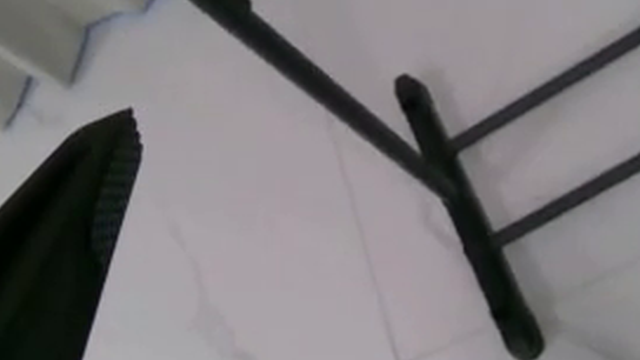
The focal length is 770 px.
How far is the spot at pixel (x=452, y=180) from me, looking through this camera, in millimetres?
915mm.

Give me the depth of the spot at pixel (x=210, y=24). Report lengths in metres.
1.29m.

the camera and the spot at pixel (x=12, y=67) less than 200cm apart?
Yes.

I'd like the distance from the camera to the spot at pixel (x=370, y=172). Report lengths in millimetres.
1016mm.

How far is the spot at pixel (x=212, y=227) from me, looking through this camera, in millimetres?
1130mm.

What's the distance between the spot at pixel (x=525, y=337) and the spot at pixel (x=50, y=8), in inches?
41in.

